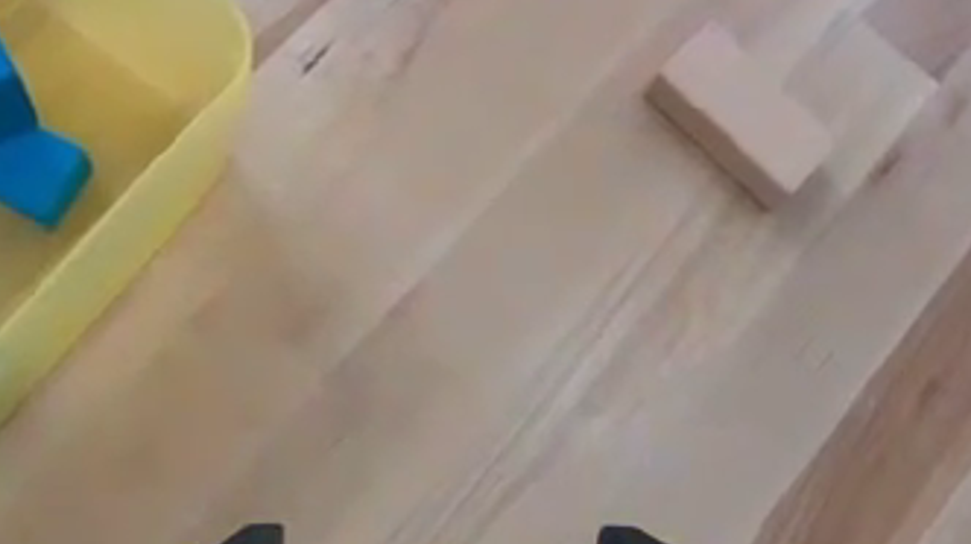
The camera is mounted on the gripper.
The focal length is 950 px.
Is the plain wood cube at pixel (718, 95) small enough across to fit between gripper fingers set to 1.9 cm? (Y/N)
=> N.
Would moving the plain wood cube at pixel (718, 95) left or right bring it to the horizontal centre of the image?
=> left
